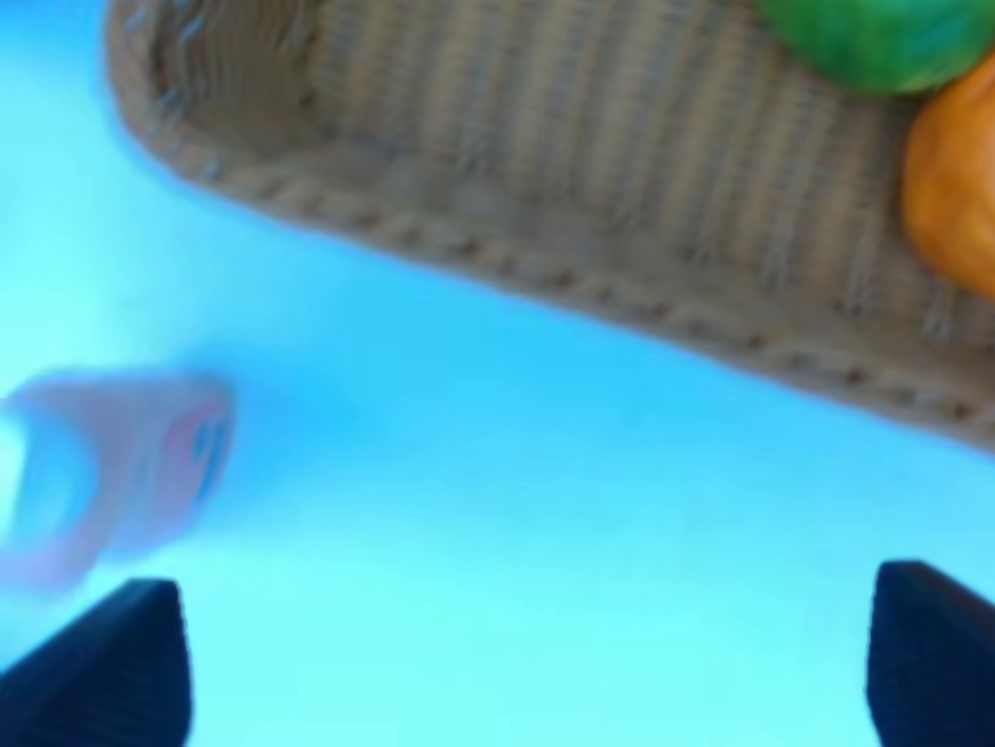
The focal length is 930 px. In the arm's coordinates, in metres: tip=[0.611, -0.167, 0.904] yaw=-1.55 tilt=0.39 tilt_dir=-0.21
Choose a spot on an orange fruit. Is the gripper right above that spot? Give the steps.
Orange fruit: at (949, 179)
Where the gripper would land: (459, 470)
Gap right in the image ≈ 0.132 m
Gap up in the image ≈ 0.082 m
Image right, in the arm's axes = (cos(yaw), sin(yaw)) = (cos(-1.55), sin(-1.55)) = (0.021, -1.000)
Image up, in the arm's axes = (-sin(yaw), cos(yaw)) = (1.000, 0.021)
Move = gap right × image right + gap up × image up = 0.132 × (0.021, -1.000) + 0.082 × (1.000, 0.021) = (0.085, -0.130) m
Target = tip + move = (0.611, -0.167) + (0.085, -0.130) = (0.696, -0.297) m
Distance to move = √(0.085² + (-0.130)²) = 0.155 m
Lined up (within 0.02 m)? 0.155 ≥ 0.02, so no
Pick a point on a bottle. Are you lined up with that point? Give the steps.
Bottle: at (126, 450)
Where the gripper would land: (459, 470)
Gap right in the image ≈ -0.082 m
Gap up in the image ≈ 0.014 m
Image right, in the arm's axes = (cos(yaw), sin(yaw)) = (cos(-1.55), sin(-1.55)) = (0.021, -1.000)
Image up, in the arm's axes = (-sin(yaw), cos(yaw)) = (1.000, 0.021)
Move = gap right × image right + gap up × image up = -0.082 × (0.021, -1.000) + 0.014 × (1.000, 0.021) = (0.012, 0.082) m
Target = tip + move = (0.611, -0.167) + (0.012, 0.082) = (0.623, -0.085) m
Distance to move = √(0.012² + 0.082²) = 0.083 m
Lined up (within 0.02 m)? 0.083 ≥ 0.02, so no
